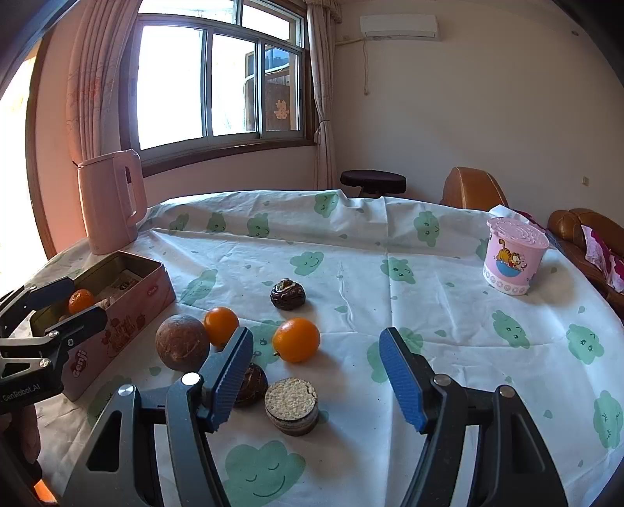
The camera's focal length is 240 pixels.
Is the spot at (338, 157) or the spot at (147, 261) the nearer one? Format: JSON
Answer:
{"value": "spot at (147, 261)"}
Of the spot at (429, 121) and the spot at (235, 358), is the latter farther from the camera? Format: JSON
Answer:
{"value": false}
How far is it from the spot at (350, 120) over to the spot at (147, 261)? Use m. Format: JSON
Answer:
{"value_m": 2.5}
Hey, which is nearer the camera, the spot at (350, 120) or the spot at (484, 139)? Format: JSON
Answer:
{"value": "spot at (484, 139)"}
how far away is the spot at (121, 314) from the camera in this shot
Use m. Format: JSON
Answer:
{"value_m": 0.2}
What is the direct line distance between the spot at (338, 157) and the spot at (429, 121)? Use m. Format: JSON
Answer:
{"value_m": 1.1}
